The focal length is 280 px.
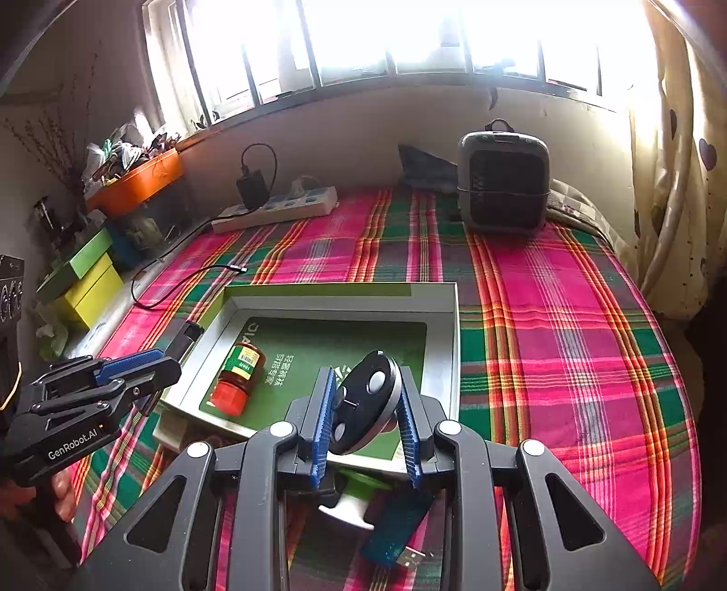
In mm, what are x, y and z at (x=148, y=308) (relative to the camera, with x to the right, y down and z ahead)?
(-345, 5, 358)

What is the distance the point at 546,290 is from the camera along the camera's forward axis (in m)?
0.244

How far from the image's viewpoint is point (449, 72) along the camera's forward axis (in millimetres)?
336

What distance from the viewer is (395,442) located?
17.0cm

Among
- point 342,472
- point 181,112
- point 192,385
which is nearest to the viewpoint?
point 342,472

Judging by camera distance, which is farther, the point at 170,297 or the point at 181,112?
the point at 181,112

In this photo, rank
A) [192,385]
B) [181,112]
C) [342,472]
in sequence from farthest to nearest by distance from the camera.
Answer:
1. [181,112]
2. [192,385]
3. [342,472]

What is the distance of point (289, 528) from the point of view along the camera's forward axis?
135mm

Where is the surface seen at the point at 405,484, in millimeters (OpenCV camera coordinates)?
(26, 105, 138)

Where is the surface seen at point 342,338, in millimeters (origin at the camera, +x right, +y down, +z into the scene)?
(-17, 29, 245)

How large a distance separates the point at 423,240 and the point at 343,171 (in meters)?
0.270

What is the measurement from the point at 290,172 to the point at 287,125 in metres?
0.104

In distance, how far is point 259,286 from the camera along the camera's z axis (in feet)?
0.890

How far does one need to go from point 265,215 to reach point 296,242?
130 mm

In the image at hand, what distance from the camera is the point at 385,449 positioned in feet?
0.549

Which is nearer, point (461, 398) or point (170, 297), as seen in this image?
point (461, 398)

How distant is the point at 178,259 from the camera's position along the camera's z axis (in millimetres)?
467

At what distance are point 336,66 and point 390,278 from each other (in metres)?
0.436

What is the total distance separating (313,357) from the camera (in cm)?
23.5

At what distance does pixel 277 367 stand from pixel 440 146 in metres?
0.444

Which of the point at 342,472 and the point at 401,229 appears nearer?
the point at 342,472

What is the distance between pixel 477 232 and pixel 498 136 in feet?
0.433

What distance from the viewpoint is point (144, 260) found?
0.520 metres
